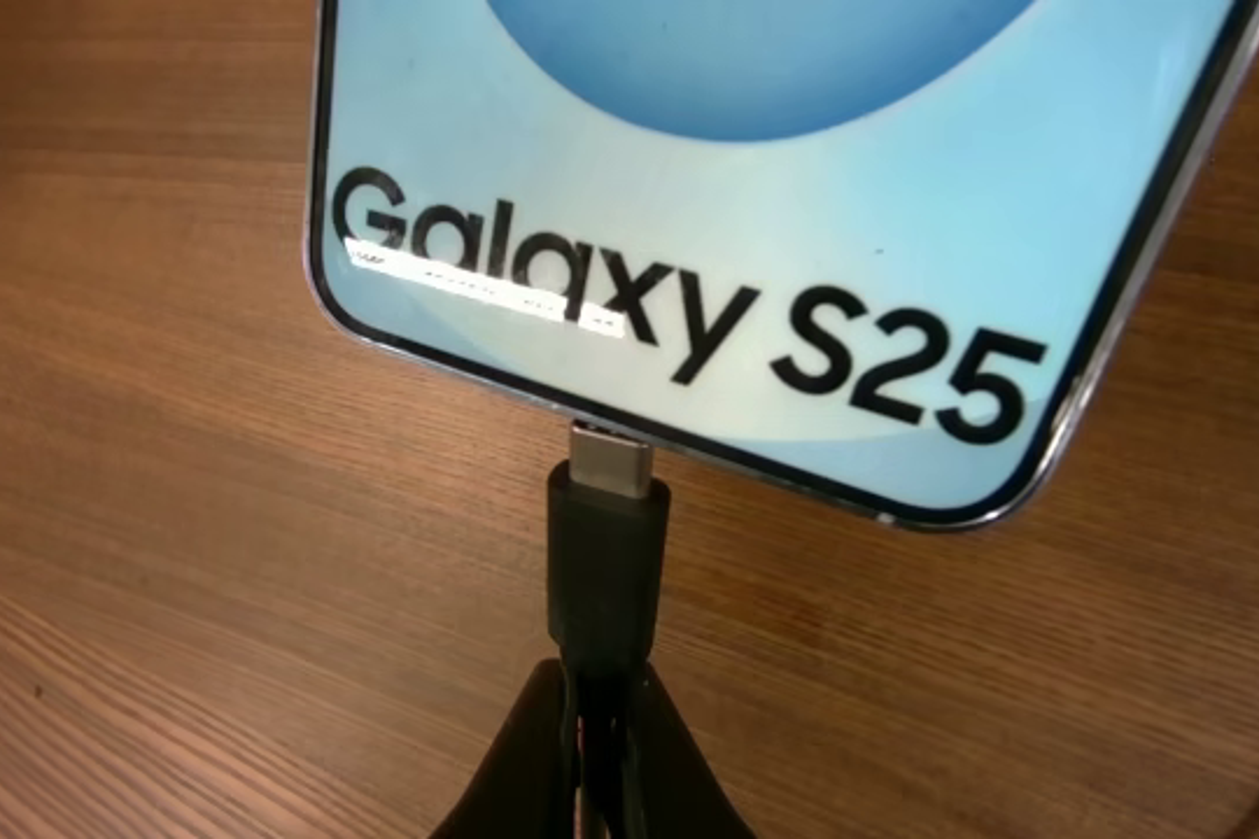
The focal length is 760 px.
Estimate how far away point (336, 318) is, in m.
0.077
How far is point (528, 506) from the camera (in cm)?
30.9
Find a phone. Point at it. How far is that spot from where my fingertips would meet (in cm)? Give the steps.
Where the fingertips would meet: at (595, 695), depth ≈ 9.5 cm
Phone: at (768, 224), depth ≈ 6.0 cm
Ahead = object depth - fingertip depth = 6.0 - 9.5 = -3.5 cm
Right of the fingertips ≈ 1.4 cm
Down from the fingertips ≈ -5.0 cm
Total distance = √(ahead² + right² + down²) = √((-3.5)² + 1.4² + (-5.0)²) = 6.3 cm
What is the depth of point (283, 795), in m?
0.319
